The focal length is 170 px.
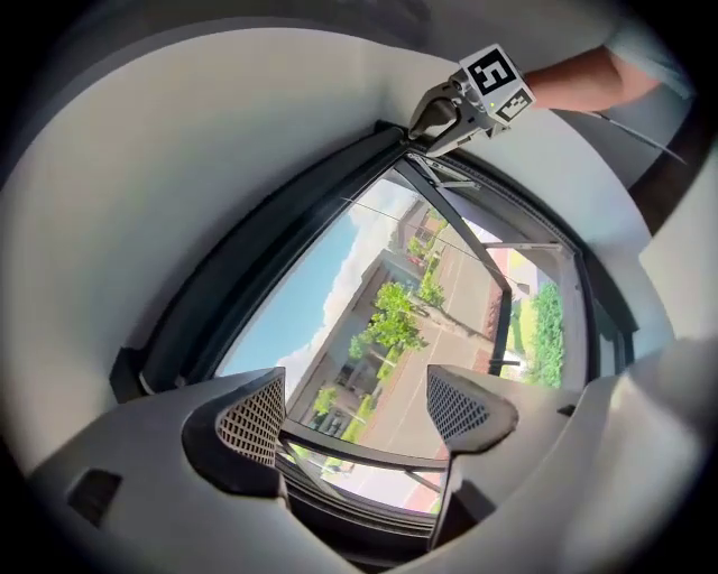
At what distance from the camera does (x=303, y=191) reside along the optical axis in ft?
0.96

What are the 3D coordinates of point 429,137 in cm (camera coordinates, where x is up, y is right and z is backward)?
(49.3, 22.5, -42.9)

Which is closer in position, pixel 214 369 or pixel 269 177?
pixel 214 369

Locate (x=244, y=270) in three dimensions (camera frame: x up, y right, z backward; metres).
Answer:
(0.025, -0.181, -0.234)

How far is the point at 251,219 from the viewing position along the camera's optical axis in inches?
9.68

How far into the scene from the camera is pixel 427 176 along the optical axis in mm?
522

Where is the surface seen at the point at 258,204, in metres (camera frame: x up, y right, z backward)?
(0.172, -0.213, -0.305)

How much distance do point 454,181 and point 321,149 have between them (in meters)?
0.44

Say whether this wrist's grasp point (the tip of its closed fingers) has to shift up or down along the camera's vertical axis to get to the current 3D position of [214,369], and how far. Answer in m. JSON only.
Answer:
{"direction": "down", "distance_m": 0.081}

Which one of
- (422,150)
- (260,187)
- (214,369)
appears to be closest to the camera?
(214,369)

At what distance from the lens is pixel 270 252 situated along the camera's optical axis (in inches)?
10.22

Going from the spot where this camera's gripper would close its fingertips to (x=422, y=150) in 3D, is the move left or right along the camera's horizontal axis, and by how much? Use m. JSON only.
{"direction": "right", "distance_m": 0.194}

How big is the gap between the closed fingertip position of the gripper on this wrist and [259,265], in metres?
0.24

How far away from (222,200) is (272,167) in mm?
121

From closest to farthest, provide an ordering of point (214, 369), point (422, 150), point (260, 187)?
point (214, 369), point (260, 187), point (422, 150)

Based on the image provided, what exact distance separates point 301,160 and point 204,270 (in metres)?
0.32

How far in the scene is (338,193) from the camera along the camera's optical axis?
33.6 centimetres

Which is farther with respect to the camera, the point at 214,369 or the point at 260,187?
the point at 260,187

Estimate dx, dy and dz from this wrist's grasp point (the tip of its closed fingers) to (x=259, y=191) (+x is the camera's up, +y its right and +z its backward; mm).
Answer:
(247, -212, -178)

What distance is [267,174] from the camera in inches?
11.04

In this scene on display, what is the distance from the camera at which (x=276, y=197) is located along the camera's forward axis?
270mm

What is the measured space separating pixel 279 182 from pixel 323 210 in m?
0.13

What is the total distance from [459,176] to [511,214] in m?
0.23

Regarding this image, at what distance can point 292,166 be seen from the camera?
324 mm

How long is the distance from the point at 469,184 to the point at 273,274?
628mm

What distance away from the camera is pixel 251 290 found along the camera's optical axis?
0.790 ft
